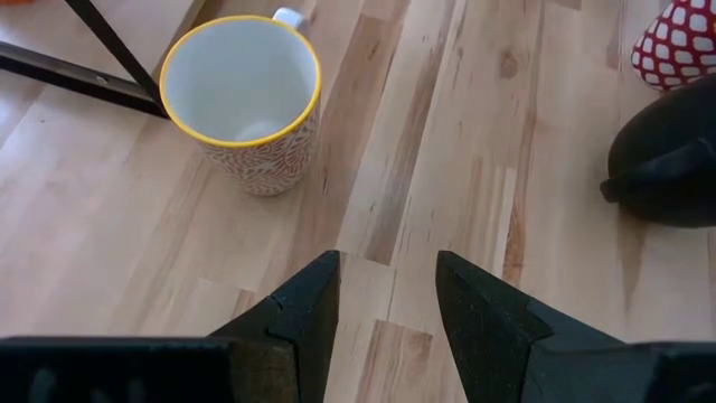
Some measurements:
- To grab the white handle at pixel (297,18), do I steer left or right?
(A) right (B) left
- B
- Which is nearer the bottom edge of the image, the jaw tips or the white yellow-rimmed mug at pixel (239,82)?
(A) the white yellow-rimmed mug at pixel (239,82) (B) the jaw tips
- B
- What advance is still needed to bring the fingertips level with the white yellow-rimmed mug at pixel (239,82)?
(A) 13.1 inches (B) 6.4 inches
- B
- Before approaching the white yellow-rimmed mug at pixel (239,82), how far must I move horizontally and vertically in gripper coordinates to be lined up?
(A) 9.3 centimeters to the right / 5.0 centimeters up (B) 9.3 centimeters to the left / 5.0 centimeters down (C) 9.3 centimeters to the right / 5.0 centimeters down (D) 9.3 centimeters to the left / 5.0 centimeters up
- D
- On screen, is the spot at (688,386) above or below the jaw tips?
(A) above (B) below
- B
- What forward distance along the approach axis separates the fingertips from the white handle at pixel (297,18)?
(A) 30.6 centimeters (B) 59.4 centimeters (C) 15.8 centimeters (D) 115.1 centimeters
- C
